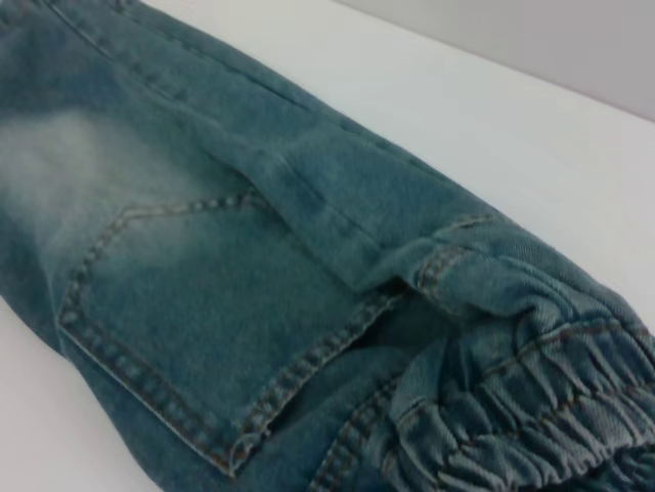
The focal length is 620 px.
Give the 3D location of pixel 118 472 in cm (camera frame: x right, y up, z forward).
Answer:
(-8.6, -8.9, 24.9)

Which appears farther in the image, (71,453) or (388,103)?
(388,103)

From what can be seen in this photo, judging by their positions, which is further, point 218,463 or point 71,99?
point 71,99

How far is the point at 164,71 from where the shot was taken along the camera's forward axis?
14.80 inches

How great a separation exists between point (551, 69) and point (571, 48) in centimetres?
1.8

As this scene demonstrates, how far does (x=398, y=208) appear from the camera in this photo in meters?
0.293

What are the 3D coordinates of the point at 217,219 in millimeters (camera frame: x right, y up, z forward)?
(-58, 14, 309)

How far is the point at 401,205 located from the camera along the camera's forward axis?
29.4 centimetres

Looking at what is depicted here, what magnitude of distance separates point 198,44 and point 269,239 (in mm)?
160

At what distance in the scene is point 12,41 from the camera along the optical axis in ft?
1.275

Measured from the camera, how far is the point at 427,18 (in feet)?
1.241

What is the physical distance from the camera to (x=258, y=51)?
1.305ft

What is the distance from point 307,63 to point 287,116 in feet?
0.195

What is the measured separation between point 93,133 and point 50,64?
71 millimetres

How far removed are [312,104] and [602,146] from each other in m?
0.156

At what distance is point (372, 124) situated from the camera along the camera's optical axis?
0.348 meters

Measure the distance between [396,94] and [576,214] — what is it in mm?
125

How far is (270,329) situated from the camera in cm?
27.0

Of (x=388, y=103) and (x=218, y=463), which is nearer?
(x=218, y=463)

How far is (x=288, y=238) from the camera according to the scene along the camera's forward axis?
301mm

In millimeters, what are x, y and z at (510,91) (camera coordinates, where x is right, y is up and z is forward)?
(99, 87, 350)
